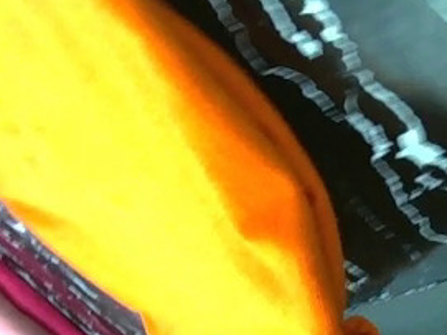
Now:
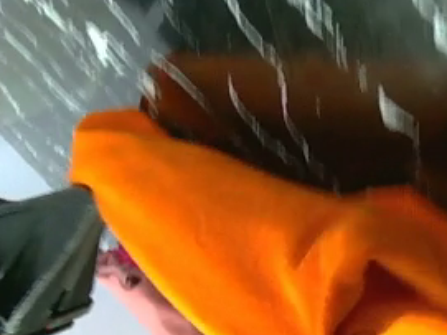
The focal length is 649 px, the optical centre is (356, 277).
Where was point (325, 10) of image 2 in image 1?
out of view
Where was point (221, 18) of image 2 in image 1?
out of view
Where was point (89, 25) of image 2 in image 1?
out of view
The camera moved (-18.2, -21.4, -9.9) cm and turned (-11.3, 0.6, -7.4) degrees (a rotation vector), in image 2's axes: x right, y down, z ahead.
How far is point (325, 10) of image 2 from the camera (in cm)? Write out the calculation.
Same point in image 1: out of view, so can't triangulate
Estimated depth ≈ 15.0 cm
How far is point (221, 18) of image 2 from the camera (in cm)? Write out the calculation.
Same point in image 1: out of view, so can't triangulate
Estimated depth ≈ 18.7 cm
